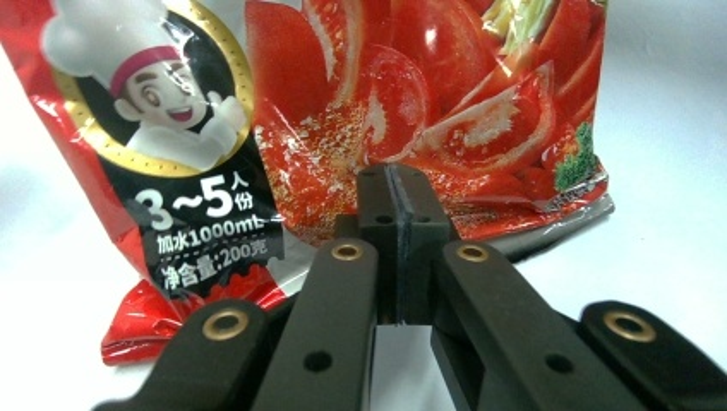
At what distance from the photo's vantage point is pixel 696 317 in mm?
114

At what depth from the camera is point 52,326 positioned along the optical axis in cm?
9.9

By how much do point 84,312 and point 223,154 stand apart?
0.061m

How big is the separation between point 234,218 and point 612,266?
0.119 metres

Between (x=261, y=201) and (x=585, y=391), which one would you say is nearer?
(x=585, y=391)

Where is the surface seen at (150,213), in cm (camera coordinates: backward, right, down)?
(-8.6, -4.9, 0.2)

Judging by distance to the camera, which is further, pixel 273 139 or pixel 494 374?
pixel 273 139

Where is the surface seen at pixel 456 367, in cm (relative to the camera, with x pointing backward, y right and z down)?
(-6.5, 1.6, 2.8)

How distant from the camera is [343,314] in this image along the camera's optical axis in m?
0.052

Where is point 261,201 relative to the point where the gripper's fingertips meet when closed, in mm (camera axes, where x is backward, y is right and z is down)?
(17, -36, -3)

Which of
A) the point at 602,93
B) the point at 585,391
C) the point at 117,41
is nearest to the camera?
the point at 585,391

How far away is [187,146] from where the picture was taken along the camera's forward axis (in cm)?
8.6

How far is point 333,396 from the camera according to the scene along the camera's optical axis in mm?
40

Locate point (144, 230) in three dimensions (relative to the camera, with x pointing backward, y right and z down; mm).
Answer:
(-86, -51, 6)

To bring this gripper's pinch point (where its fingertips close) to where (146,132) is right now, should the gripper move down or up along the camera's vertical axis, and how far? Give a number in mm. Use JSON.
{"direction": "up", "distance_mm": 18}

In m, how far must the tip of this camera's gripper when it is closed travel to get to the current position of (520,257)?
0.040

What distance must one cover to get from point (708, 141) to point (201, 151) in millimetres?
194

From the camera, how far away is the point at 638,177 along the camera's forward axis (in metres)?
0.141

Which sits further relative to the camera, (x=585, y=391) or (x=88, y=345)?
(x=88, y=345)

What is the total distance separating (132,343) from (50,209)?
5.8cm

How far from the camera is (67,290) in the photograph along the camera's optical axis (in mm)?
104

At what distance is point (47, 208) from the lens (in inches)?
4.55

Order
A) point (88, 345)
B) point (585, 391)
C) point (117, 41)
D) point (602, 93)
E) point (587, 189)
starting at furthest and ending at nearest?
point (602, 93) → point (587, 189) → point (88, 345) → point (117, 41) → point (585, 391)

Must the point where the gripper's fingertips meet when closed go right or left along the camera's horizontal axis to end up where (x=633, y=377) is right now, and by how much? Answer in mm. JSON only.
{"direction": "right", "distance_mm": 23}

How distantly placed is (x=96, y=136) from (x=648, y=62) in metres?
0.226

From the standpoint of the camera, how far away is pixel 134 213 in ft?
0.278
